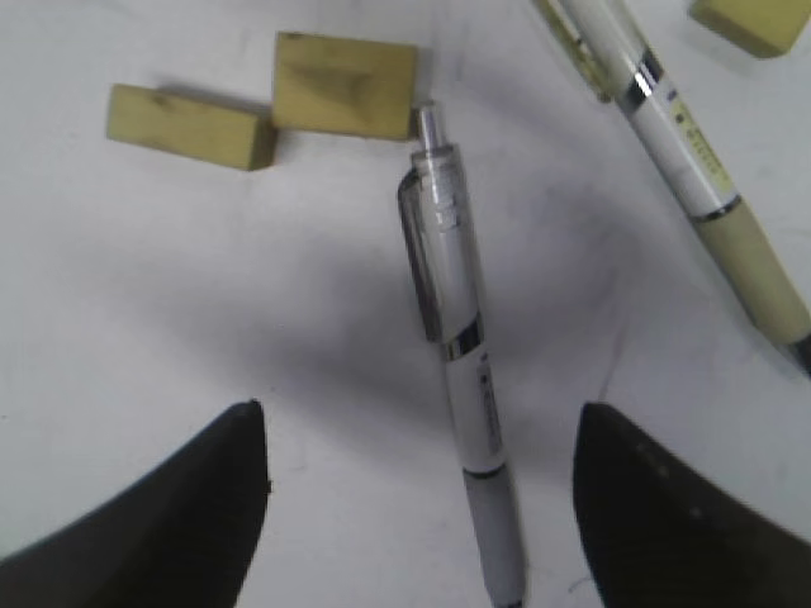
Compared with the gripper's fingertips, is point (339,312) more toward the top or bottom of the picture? top
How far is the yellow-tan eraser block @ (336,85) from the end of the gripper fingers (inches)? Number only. 3.1
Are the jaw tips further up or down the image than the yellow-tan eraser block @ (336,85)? down
